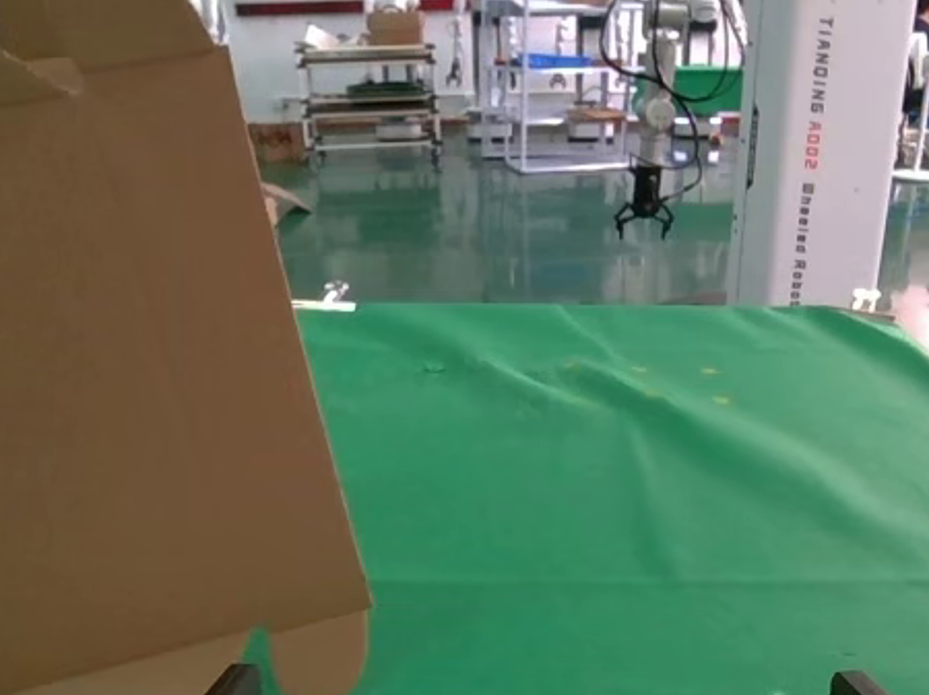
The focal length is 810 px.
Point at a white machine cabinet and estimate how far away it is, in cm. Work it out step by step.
Position in the image: (822, 95)
Edge pixels: (743, 92), (901, 112)
Apparent size = √((901 - 743)² + (112 - 92)²) = 159 px
Actual size ≈ 34.9 cm
Distance = focal length × actual size / apparent size = 810 × 34.9 / 159 = 177.8 cm
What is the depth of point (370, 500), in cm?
51.3
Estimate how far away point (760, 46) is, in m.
1.819
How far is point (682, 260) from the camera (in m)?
3.657
